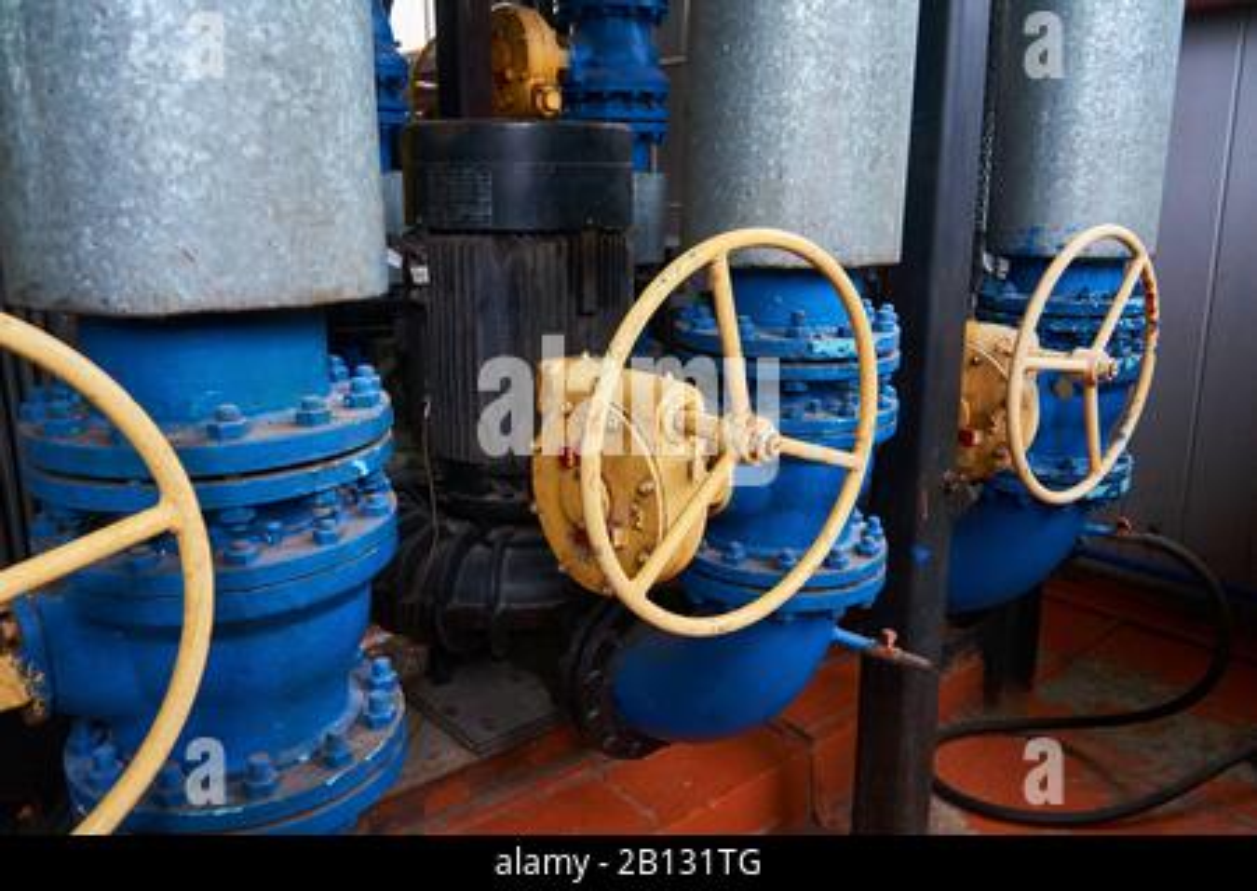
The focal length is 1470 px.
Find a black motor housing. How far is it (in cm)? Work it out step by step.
Location: (479, 311)
Opposite edges: (456, 652), (529, 127)
Size in the image = √((529 − 456)² + (652 − 127)²) = 530 px
True size ≈ 75.4 cm
Depth = focal length × true size / size in the image = 1470 × 75.4 / 530 = 209.1 cm
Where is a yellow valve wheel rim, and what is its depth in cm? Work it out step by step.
Location: (733, 437)
Opposite edges: (674, 632), (777, 230)
Size in the image = √((777 − 674)² + (632 − 230)²) = 415 px
True size ≈ 47.4 cm
Depth = focal length × true size / size in the image = 1470 × 47.4 / 415 = 167.9 cm
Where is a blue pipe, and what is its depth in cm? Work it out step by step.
Location: (769, 532)
Opposite edges: (713, 738), (831, 286)
Size in the image = √((831 − 713)² + (738 − 286)²) = 467 px
True size ≈ 65.2 cm
Depth = focal length × true size / size in the image = 1470 × 65.2 / 467 = 205.2 cm
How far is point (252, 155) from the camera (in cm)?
147.8
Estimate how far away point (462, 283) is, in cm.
205.5
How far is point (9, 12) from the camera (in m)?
1.44
